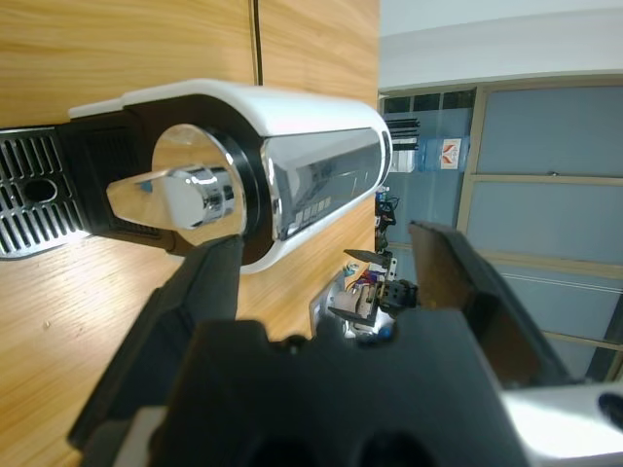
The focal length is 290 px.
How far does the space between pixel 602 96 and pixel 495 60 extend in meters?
1.017

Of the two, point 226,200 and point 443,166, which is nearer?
point 226,200

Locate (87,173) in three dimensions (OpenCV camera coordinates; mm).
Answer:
(-164, -56, 203)

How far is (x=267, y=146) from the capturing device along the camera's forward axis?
131 mm

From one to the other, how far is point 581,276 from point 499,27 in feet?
6.479

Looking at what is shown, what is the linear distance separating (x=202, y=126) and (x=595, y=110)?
2.791 meters

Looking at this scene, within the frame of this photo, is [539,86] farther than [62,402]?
Yes

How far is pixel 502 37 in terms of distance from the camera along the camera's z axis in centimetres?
148.6

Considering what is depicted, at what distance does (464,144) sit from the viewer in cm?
229.7

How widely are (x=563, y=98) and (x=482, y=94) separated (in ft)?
1.710

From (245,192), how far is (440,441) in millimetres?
121

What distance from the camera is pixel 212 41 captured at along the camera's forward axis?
0.336 m

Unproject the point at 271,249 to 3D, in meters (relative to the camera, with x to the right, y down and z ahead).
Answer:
(-0.024, -0.001, 0.150)

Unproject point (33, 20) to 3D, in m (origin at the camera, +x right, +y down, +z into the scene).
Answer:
(-0.205, -0.167, 0.193)

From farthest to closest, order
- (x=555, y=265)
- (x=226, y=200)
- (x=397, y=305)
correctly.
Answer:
(x=555, y=265)
(x=397, y=305)
(x=226, y=200)

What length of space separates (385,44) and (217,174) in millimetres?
2059

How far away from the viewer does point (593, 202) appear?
2094 millimetres

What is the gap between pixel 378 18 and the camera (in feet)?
2.662

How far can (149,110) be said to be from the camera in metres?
0.152

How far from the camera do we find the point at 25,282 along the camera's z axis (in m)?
0.217

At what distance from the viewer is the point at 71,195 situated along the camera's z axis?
8.48 inches

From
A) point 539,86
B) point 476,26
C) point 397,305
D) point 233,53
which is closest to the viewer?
point 233,53

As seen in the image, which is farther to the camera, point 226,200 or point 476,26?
point 476,26
